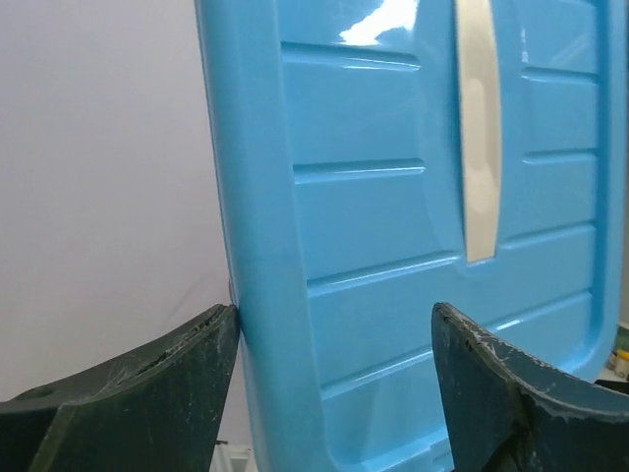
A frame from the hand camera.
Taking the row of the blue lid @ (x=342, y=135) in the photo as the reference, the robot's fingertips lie below it.
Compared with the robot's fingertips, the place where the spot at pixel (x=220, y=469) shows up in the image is lower.
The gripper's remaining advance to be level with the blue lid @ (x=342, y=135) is 61 millimeters.
